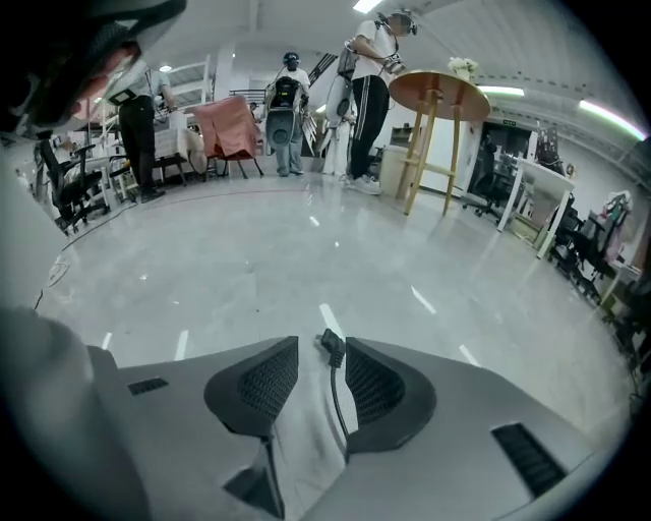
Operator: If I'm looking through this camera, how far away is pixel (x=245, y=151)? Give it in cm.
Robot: Maybe 135 centimetres.
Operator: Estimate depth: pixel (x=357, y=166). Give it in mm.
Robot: Looks like 1104 millimetres.
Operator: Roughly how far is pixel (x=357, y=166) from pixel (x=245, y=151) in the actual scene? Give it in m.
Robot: It's about 1.22 metres.
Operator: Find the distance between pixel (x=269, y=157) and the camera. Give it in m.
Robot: The camera is 2.22 metres from pixel (x=269, y=157).
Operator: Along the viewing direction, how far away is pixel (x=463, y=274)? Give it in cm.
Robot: About 33 centimetres from the camera.
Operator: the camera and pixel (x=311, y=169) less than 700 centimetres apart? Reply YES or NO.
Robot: YES
